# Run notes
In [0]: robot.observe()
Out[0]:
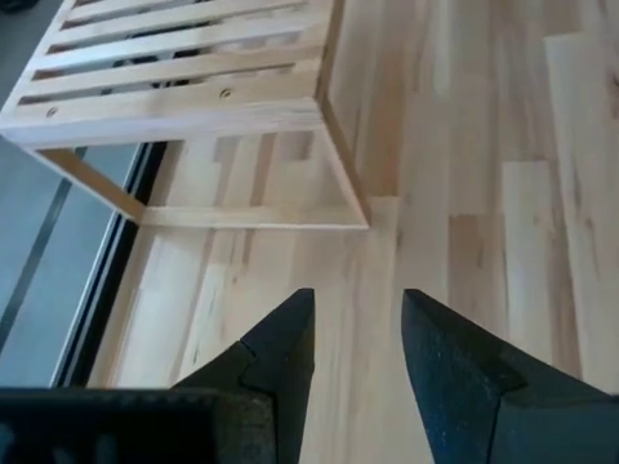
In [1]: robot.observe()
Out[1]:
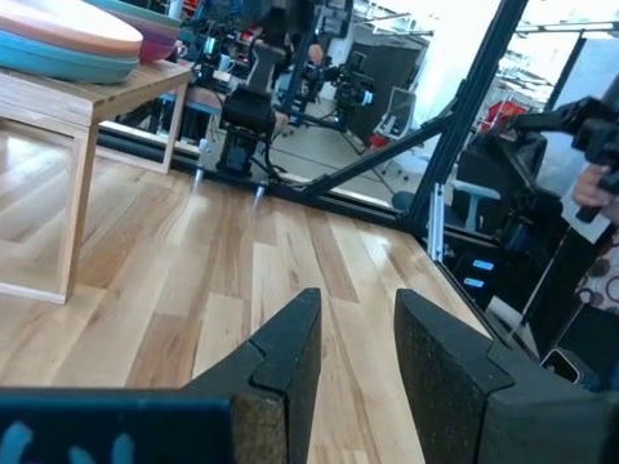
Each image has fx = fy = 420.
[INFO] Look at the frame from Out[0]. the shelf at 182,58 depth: 0.285 metres
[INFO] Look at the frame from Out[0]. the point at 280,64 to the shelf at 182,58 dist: 0.082 metres
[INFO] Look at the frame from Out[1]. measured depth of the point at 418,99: 3.956 metres
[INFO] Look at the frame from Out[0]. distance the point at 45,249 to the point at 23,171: 0.557 metres
